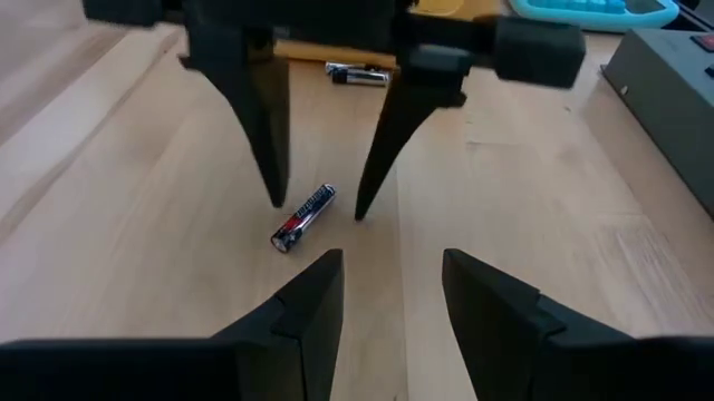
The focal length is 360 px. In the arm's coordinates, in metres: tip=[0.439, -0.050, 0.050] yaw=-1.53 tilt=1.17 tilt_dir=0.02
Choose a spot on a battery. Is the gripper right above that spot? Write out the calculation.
Battery: pixel (286, 237)
Spot straight below the gripper: (379, 339)
Gap right in the picture ≈ -0.043 m
Gap up in the picture ≈ 0.045 m
Picture right, in the arm's axes = (cos(yaw), sin(yaw)) = (cos(-1.53), sin(-1.53)) = (0.041, -0.999)
Picture up, in the arm's axes = (-sin(yaw), cos(yaw)) = (0.999, 0.041)
Move = gap right · picture right + gap up · picture up = -0.043 · (0.041, -0.999) + 0.045 · (0.999, 0.041) = (0.043, 0.045) m
Target = tip + move = (0.439, -0.050) + (0.043, 0.045) = (0.482, -0.005) m
Distance to move = √(0.043² + 0.045²) = 0.062 m
Lined up (within 0.02 m)? 0.062 ≥ 0.02, so no
